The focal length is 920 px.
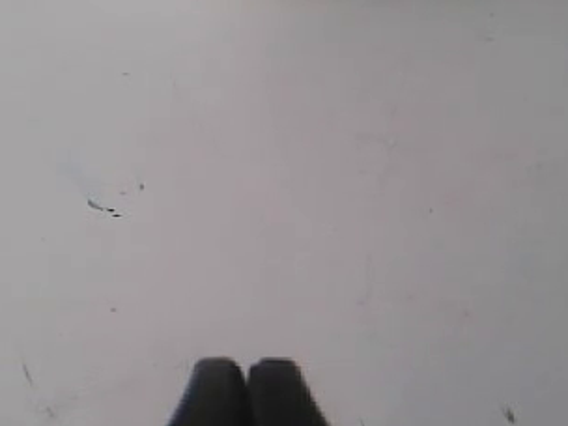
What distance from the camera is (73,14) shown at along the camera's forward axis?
41.0cm

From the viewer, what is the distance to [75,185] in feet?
1.08

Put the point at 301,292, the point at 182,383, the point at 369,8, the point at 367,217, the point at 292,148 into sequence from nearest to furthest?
1. the point at 182,383
2. the point at 301,292
3. the point at 367,217
4. the point at 292,148
5. the point at 369,8

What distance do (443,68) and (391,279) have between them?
119 mm

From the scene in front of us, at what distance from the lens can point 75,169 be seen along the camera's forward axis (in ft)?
1.10

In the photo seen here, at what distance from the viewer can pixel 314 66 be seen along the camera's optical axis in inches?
15.03

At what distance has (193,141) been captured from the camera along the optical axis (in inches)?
13.65

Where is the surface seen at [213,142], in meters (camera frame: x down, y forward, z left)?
(-0.027, 0.346, 0.027)

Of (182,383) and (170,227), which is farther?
(170,227)

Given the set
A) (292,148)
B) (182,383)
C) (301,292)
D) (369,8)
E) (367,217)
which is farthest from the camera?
(369,8)

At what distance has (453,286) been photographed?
0.30 metres

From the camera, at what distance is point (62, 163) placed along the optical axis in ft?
1.11

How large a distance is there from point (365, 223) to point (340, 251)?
0.052ft

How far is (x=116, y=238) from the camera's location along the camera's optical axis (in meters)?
0.31

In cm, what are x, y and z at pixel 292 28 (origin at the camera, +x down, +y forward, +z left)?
(-8.1, 40.0, -0.4)

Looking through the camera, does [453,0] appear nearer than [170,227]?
No

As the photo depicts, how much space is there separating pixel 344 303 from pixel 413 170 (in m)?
0.07

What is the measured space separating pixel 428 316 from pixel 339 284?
0.03m

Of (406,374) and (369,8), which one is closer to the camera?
(406,374)

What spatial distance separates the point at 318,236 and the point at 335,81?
89 mm

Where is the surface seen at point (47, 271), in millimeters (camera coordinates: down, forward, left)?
(19, 300, 78)

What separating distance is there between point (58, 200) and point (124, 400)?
0.09 meters

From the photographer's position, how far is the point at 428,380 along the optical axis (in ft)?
0.89
